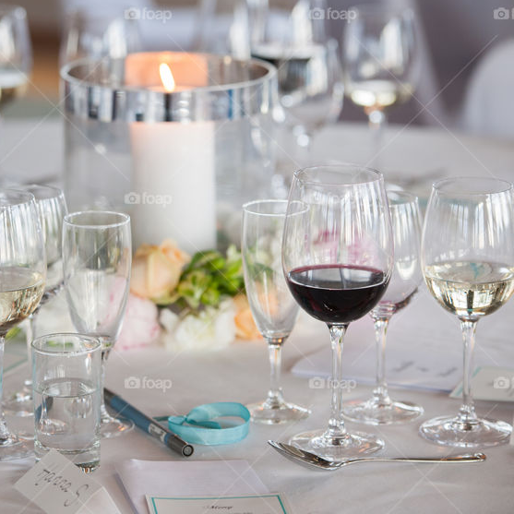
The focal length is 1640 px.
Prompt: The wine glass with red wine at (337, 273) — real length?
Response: 0.21 m.

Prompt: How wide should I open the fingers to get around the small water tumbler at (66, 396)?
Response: 0.05 m.

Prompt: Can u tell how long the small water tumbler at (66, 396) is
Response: 0.09 m.

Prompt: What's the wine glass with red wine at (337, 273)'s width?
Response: 0.08 m.

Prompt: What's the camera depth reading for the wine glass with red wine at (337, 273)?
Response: 1.18 m.

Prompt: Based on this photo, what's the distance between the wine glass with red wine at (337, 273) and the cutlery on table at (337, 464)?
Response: 0.14 m.

